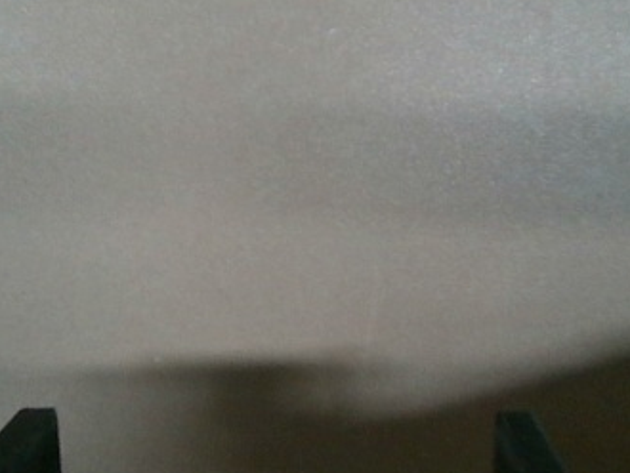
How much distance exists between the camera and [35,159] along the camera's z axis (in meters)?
0.181

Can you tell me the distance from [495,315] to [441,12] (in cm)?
8.3

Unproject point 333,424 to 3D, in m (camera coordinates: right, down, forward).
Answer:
(0.005, 0.050, 0.203)

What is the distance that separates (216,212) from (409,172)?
0.051 meters

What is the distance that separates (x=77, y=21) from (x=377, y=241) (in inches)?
3.66

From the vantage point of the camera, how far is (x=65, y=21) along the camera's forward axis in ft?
0.575

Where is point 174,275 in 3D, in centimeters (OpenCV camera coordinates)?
(-3.6, 1.0, 19.0)

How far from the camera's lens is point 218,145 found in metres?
0.185

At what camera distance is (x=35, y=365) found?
0.624 feet

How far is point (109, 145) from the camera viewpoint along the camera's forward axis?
182mm

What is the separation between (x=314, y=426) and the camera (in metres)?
0.203

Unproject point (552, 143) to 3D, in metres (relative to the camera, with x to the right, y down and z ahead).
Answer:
(0.064, -0.025, 0.196)

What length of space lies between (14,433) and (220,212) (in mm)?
72

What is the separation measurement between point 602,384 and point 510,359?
0.094ft

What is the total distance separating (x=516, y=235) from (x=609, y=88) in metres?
0.047

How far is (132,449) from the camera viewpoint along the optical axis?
0.648 ft

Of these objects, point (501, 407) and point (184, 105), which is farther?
point (501, 407)

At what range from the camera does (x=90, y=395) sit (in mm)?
194

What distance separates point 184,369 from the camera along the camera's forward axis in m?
0.195

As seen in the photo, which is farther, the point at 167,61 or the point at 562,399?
the point at 562,399

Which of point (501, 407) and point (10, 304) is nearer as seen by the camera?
point (10, 304)
